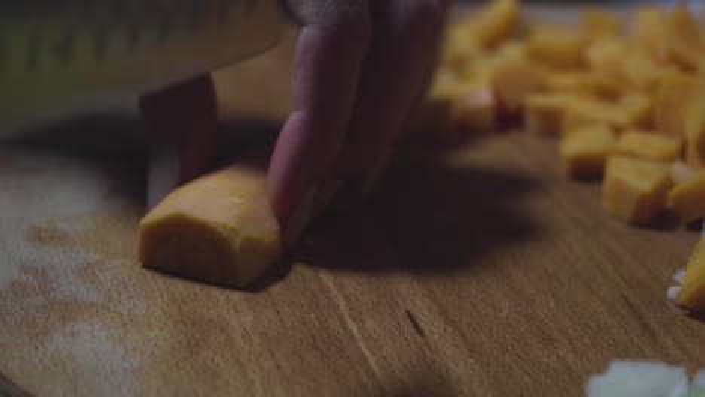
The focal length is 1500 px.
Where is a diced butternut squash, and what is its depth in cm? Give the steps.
Position in the image: (214, 229)
Endpoints: (139, 248), (273, 214)
Apparent size = √((273 - 139)² + (248 - 214)²) = 138 px
Physical size ≈ 3.2 cm
Depth = focal length · physical size / apparent size = 1500 · 3.2 / 138 = 34.8 cm
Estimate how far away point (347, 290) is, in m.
0.35
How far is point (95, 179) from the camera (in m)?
0.39
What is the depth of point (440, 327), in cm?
34.0
